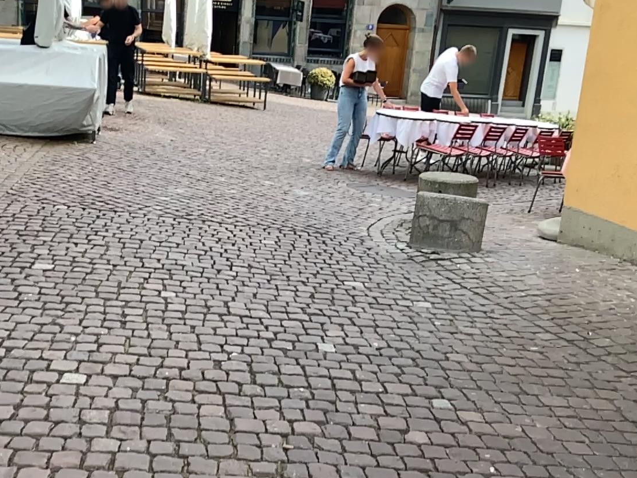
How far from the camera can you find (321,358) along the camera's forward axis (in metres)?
3.98

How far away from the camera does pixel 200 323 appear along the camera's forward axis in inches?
167

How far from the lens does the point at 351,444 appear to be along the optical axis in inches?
123

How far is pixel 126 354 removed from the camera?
3.73m

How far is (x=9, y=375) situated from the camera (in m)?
3.36

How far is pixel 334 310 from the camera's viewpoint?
474 centimetres

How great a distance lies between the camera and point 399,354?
13.6 ft

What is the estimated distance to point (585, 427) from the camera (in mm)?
3528
